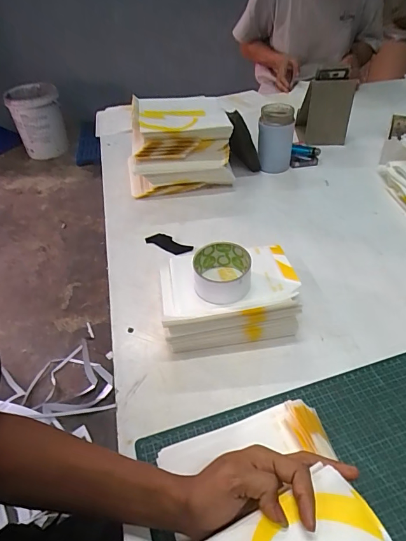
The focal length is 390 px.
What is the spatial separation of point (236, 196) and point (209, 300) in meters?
0.362

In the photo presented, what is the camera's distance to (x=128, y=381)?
1.632 feet

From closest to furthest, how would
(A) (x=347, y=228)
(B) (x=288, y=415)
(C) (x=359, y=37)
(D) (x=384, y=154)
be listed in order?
1. (B) (x=288, y=415)
2. (A) (x=347, y=228)
3. (D) (x=384, y=154)
4. (C) (x=359, y=37)

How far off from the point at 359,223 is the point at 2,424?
0.663 m

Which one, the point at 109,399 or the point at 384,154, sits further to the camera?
the point at 109,399

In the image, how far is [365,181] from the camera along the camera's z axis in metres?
0.854

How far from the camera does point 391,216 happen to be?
0.743 meters

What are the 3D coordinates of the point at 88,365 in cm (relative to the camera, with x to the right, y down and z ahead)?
(-40.4, 33.5, 135.8)

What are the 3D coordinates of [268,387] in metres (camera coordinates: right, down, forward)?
(0.083, 0.147, 0.486)

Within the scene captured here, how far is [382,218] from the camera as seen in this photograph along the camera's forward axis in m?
0.744

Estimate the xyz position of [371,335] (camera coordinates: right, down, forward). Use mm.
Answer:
(235, 90, 536)

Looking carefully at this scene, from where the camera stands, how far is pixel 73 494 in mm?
373

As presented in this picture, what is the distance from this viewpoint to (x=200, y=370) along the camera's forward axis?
510 mm

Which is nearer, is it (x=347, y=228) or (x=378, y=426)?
(x=378, y=426)

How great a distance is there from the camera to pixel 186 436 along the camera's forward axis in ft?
1.440

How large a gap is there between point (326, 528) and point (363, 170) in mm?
782

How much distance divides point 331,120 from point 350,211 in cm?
37.0

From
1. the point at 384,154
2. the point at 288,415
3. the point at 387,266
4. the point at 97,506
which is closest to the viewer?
the point at 97,506

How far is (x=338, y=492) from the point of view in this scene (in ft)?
1.077

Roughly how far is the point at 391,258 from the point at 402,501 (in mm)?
389

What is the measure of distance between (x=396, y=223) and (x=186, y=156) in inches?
17.19

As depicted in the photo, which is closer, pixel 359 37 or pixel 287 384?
pixel 287 384

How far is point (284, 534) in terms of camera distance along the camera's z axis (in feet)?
1.007
